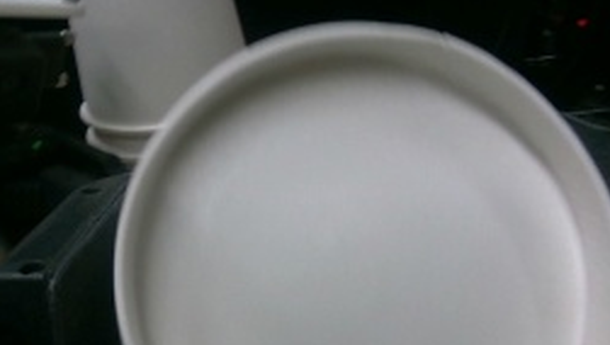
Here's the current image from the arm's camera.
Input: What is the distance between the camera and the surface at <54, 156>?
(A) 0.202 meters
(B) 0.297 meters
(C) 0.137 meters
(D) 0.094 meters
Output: A
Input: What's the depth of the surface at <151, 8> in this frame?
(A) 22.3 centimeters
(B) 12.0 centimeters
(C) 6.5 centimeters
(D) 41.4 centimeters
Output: A
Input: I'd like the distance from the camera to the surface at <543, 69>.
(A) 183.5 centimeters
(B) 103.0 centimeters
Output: A
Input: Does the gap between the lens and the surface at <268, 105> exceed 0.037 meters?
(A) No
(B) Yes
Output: B
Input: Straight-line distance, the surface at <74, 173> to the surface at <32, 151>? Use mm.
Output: 17 millimeters
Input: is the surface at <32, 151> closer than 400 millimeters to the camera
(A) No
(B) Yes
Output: B
